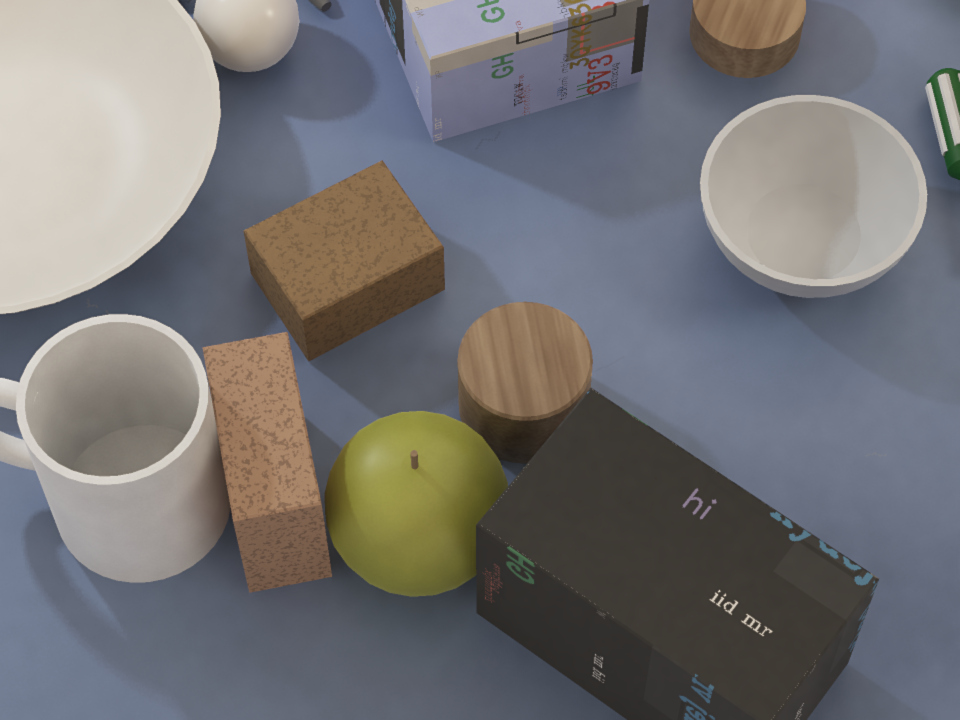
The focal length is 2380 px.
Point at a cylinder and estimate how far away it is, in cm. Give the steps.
Location: (521, 376)
Opposite edges: (471, 427), (566, 314)
Span in pixels = √((566 − 471)² + (427 − 314)²) = 148 px
Real span ≈ 5.5 cm
Depth = focal length × real span / span in pixels = 2380 × 5.5 / 148 = 88.4 cm
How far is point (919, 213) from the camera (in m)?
0.904
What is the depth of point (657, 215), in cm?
94.6
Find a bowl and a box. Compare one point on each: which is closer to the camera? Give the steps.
Bowl: pixel (812, 195), depth ≈ 94.6 cm
Box: pixel (664, 579), depth ≈ 78.6 cm
Compare the depths: 78.6 < 94.6
Closer to the camera: box
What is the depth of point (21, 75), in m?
0.974
